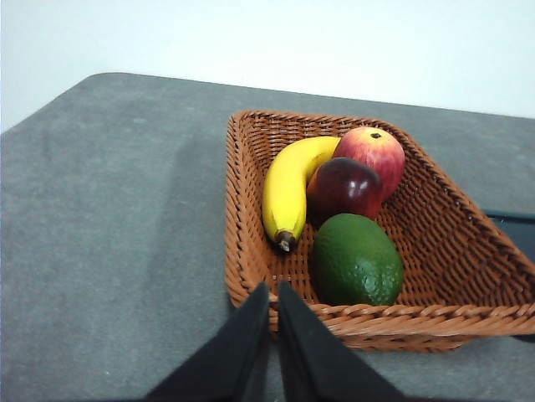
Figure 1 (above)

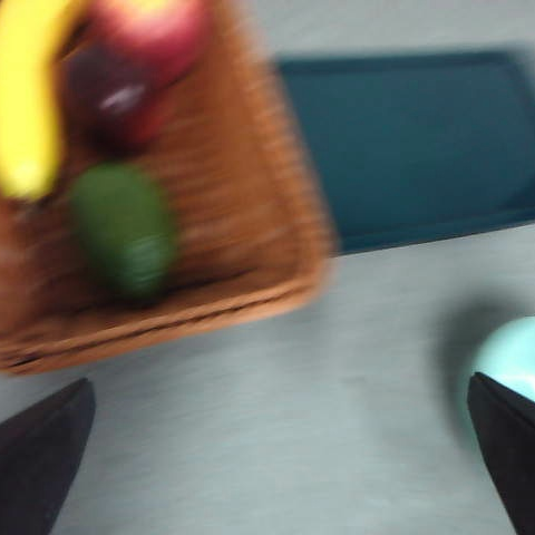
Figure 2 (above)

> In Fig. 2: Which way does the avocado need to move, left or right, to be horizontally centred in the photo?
Right.
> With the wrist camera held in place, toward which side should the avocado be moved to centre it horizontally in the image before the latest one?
Left.
